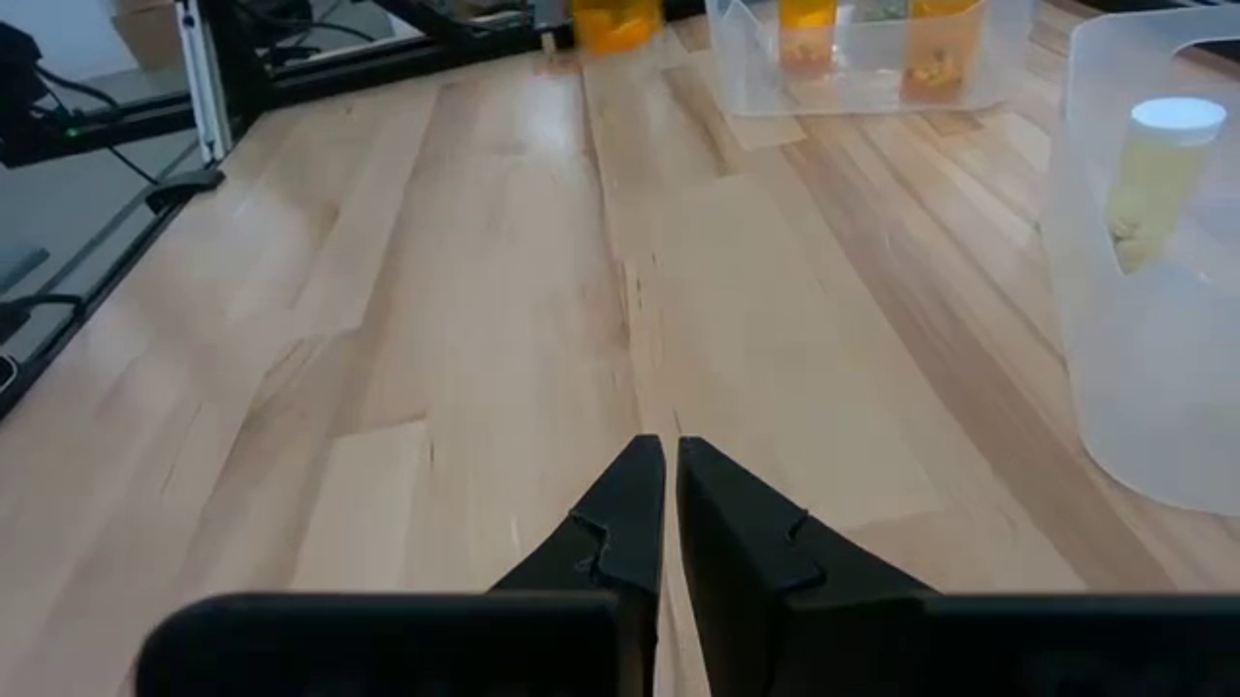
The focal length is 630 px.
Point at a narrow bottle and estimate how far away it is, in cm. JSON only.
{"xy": [810, 55], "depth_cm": 39.8}
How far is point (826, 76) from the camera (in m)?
0.403
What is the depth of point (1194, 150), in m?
0.221
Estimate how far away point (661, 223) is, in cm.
35.9
